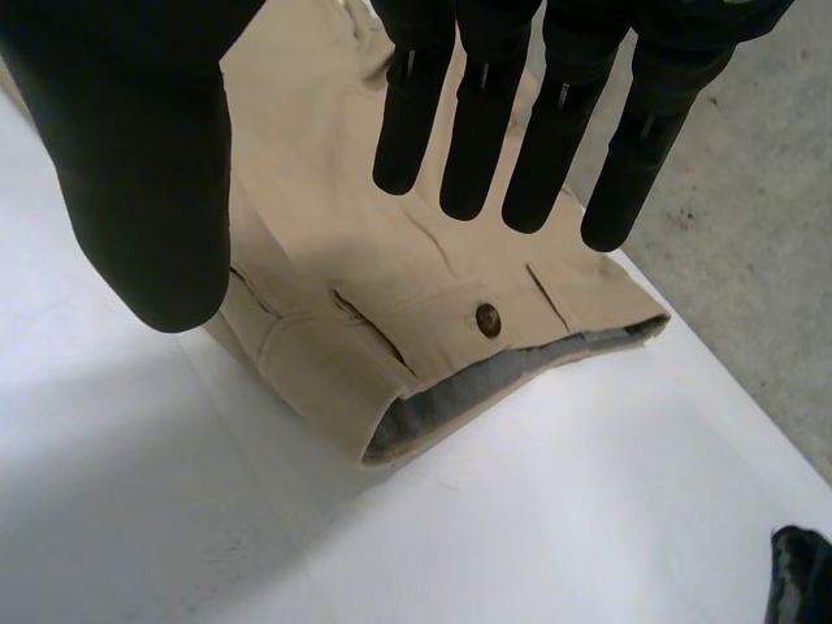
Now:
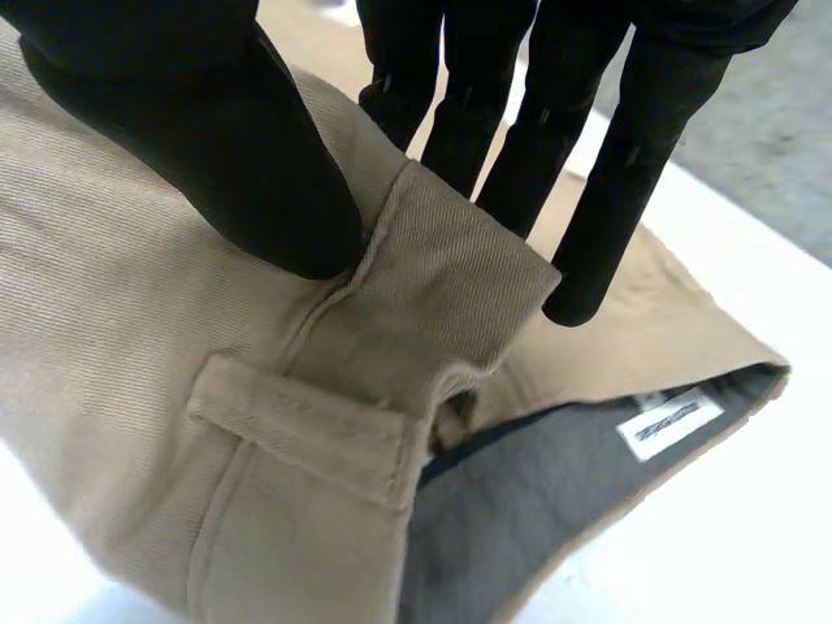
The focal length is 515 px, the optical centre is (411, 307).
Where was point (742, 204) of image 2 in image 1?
[643, 268]
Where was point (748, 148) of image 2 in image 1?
[657, 217]
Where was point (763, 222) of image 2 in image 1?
[657, 289]
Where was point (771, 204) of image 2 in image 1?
[667, 274]
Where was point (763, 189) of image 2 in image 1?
[663, 258]
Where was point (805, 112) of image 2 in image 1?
[711, 195]
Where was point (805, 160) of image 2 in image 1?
[703, 240]
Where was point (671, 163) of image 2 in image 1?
hidden
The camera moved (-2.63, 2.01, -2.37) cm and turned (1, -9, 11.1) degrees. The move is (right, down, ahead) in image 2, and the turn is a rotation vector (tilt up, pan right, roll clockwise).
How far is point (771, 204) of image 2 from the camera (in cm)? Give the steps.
Same point in image 1: (667, 274)
Lens distortion: small
With the camera's turn undone = (667, 274) rotated by (-1, 9, -11.1) degrees = (764, 219)
Shift in y = 219 − 204 = 15 px
Pixels from centre = 219 − 307 = -88 px
Depth = (focal length × move down − pixels from centre × move ahead) / shift = (515 × 2.01 − (-88) × (-2.37)) / 15 = (1035.15 − 208.56) / 15 = 826.59 / 15 = 55.1 cm
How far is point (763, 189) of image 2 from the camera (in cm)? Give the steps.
Same point in image 1: (663, 258)
Lens distortion: small
With the camera's turn undone = (663, 258) rotated by (-1, 9, -11.1) degrees = (756, 203)
Shift in y = 203 − 189 = 14 px
Pixels from centre = 203 − 307 = -104 px
Depth = (focal length × move down − pixels from centre × move ahead) / shift = (515 × 2.01 − (-104) × (-2.37)) / 14 = (1035.15 − 246.48) / 14 = 788.67 / 14 = 56.3 cm
